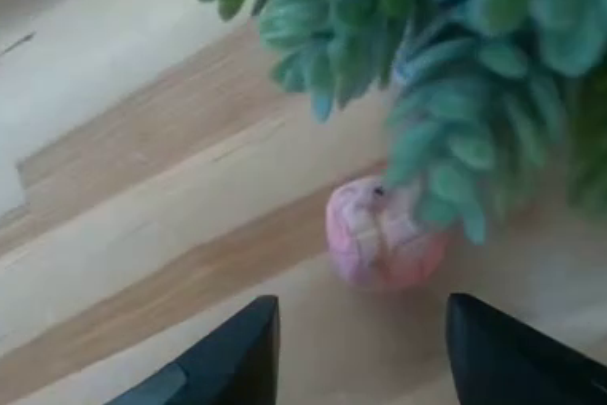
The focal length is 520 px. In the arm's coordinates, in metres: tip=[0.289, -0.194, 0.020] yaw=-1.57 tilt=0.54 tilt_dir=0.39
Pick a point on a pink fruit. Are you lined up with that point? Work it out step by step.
Pink fruit: at (383, 233)
Spot straight below the gripper: (385, 311)
Error right in the image: about 0.002 m
Error up in the image: about 0.019 m
Image right, in the arm's axes = (cos(yaw), sin(yaw)) = (cos(-1.57), sin(-1.57)) = (0.001, -1.000)
Image up, in the arm's axes = (-sin(yaw), cos(yaw)) = (1.000, 0.001)
Move = error right * image right + error up * image up = 0.002 * (0.001, -1.000) + 0.019 * (1.000, 0.001) = (0.019, -0.002) m
Goal = tip + move = (0.289, -0.194) + (0.019, -0.002) = (0.308, -0.196) m
Length of the move = sqrt(0.019^2 + (-0.002)^2) = 0.019 m
Lined up (within 0.02 m)? 0.019 < 0.02, so yes
